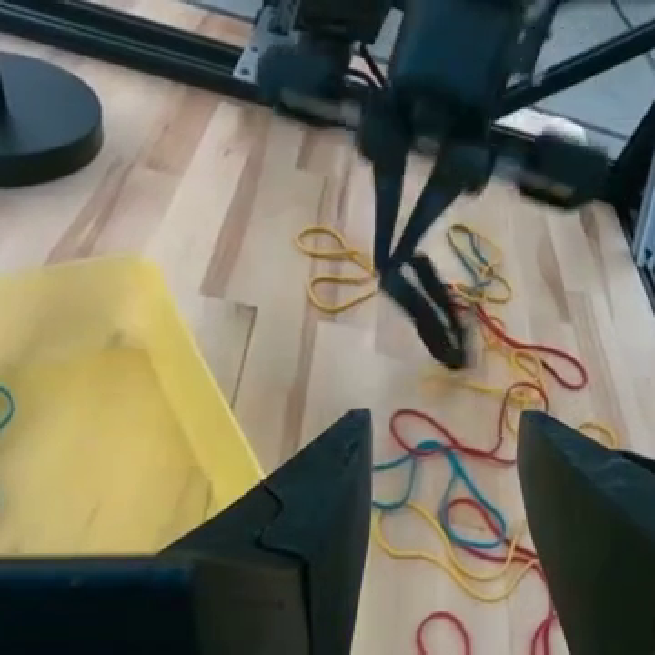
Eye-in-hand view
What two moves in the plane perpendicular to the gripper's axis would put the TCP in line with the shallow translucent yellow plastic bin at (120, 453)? Left by 0.163 m; down by 0.119 m
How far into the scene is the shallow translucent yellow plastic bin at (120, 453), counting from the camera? 0.326 m
